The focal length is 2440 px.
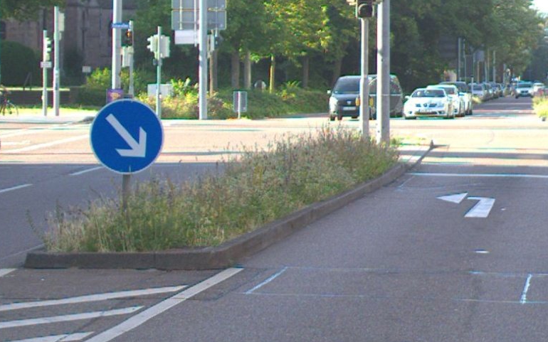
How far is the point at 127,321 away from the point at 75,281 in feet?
9.78

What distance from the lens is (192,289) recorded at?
17.5 meters

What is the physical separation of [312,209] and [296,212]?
2.97ft

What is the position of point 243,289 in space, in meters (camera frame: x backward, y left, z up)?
(-17.74, 0.22, -0.85)

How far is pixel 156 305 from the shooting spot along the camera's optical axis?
16414 mm

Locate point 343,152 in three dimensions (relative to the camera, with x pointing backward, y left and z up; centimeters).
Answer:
(-3089, -88, 23)

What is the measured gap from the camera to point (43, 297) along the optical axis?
55.7 feet

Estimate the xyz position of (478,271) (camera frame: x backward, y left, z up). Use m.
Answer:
(-19.64, -1.65, -0.81)

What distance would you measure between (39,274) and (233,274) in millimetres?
1541

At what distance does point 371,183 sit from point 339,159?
3.23ft

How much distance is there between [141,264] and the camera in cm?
1900

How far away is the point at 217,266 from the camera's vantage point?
62.9ft

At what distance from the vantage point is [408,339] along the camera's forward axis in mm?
14586

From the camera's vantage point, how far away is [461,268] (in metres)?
19.9

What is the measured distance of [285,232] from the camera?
21.6 metres

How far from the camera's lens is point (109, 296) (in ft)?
55.6
